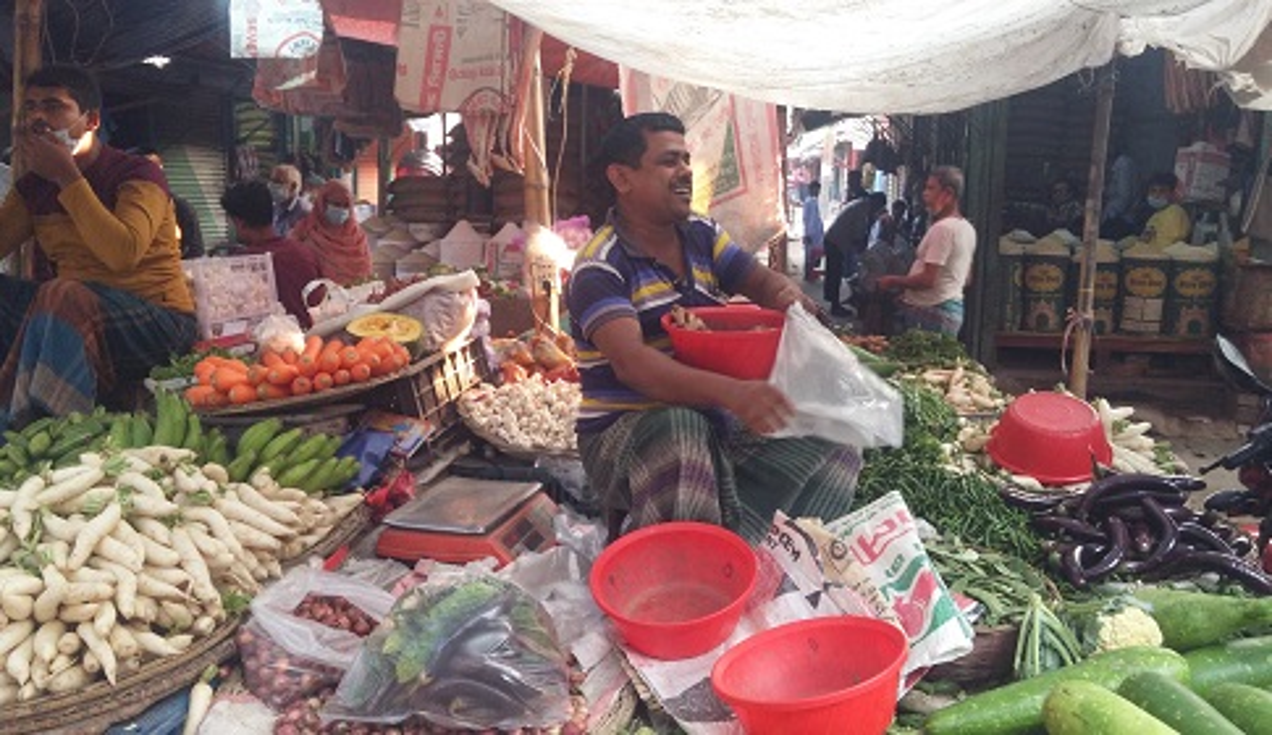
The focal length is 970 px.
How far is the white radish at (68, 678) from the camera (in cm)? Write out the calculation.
Edges: (46, 688), (90, 675)
True size ≈ 11.3 cm
Size in the image = √((90 − 46)² + (688 − 675)²) = 46 px
Distance = focal length × true size / size in the image = 970 × 11.3 / 46 = 238.3 cm
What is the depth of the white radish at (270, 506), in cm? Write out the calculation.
Edges: (234, 483), (301, 521)
True size ≈ 25.6 cm
Size in the image = √((301 − 234)² + (521 − 483)²) = 77 px
Distance = focal length × true size / size in the image = 970 × 25.6 / 77 = 322.5 cm
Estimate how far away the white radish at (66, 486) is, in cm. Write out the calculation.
Edges: (36, 504), (104, 471)
True size ≈ 22.0 cm
Size in the image = √((104 − 36)² + (504 − 471)²) = 76 px
Distance = focal length × true size / size in the image = 970 × 22.0 / 76 = 280.8 cm
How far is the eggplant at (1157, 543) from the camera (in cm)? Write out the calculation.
Edges: (1155, 498), (1140, 575)
True size ≈ 26.6 cm
Size in the image = √((1155 − 1140)² + (575 − 498)²) = 78 px
Distance = focal length × true size / size in the image = 970 × 26.6 / 78 = 330.8 cm
